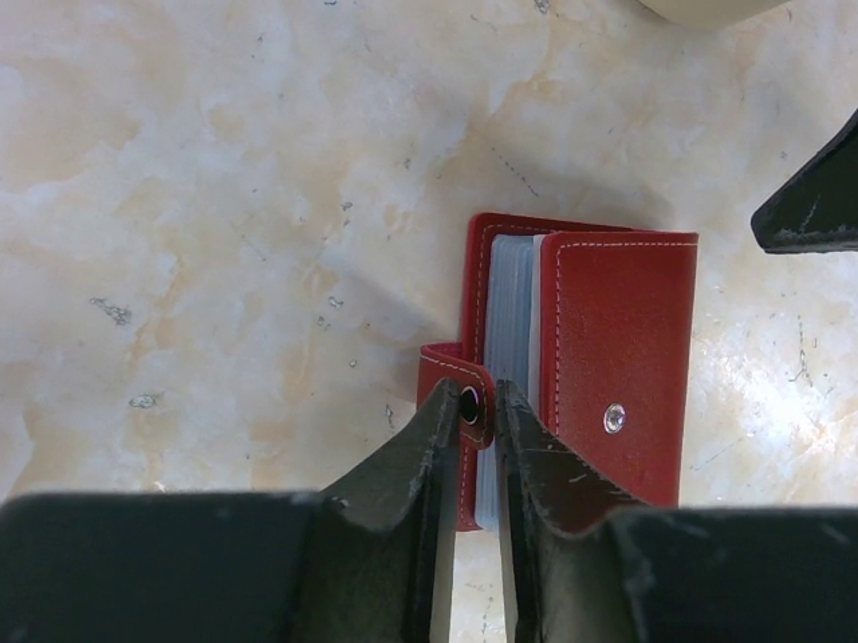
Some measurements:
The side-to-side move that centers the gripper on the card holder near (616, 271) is 38 millimeters to the right.
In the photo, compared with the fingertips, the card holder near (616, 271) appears higher.
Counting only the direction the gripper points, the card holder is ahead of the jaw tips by 32 millimeters.
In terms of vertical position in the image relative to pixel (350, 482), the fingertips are further up.
